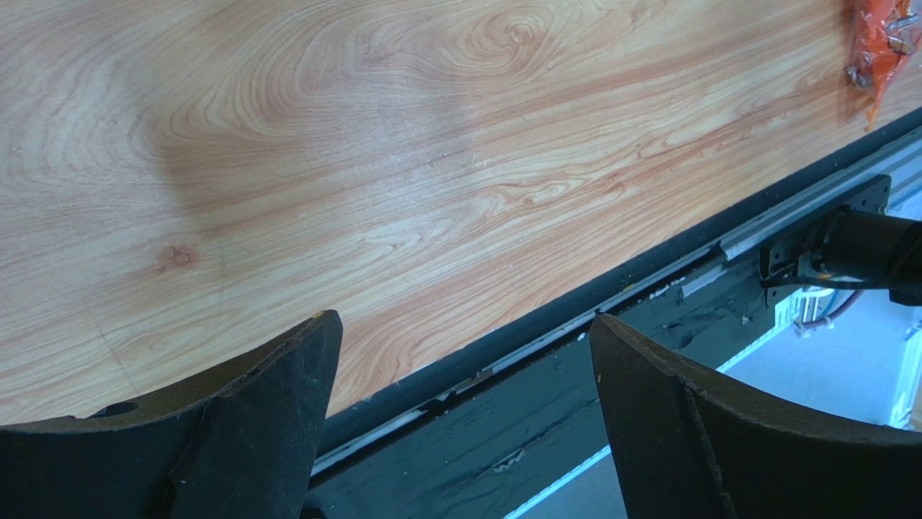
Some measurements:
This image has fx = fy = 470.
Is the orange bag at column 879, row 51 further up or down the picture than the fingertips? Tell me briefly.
In the picture, the orange bag at column 879, row 51 appears further up.
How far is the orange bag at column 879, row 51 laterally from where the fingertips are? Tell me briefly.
Roughly 333 millimetres right for the orange bag.
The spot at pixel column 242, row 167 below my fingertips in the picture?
No.
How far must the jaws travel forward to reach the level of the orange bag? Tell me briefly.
Roughly 297 millimetres ahead of the tips.
